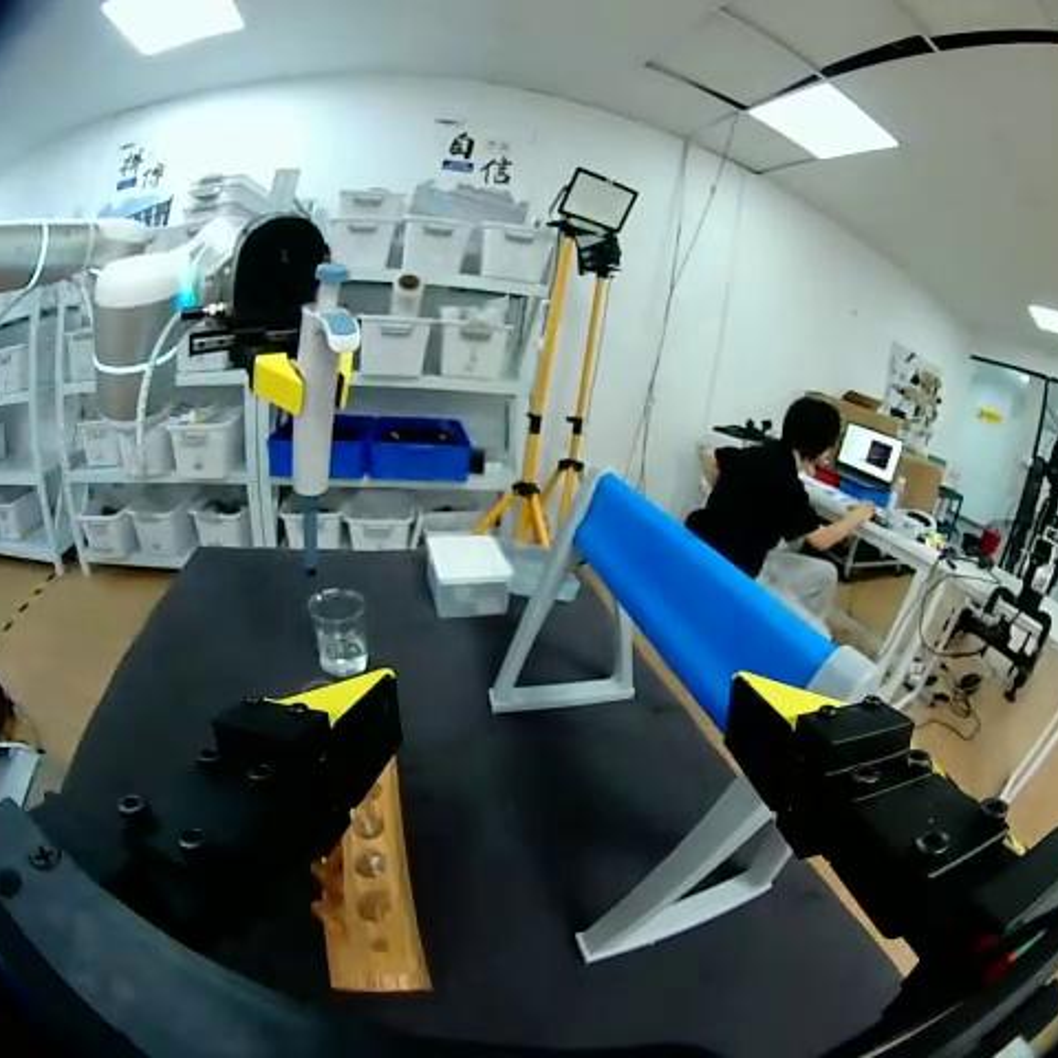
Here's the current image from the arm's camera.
the white tip box width: 4.6 inches
farther from camera (the pipette vs the white tip box): the white tip box
